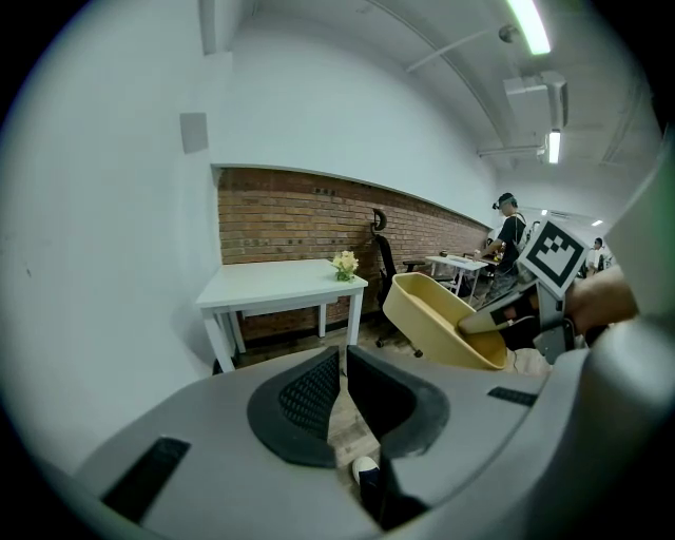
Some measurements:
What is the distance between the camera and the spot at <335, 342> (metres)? Around 1.42 meters
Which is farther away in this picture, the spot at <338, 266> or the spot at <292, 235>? The spot at <292, 235>
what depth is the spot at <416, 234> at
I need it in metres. Around 1.84 meters
